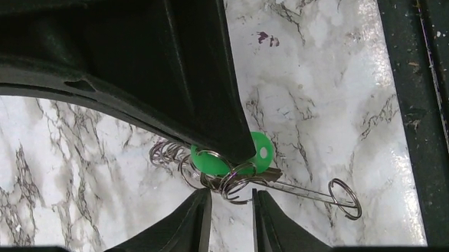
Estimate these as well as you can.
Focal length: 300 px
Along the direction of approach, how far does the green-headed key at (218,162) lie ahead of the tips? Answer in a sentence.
The along-axis distance from the fingertips to the green-headed key at (218,162) works out to 0.010 m.
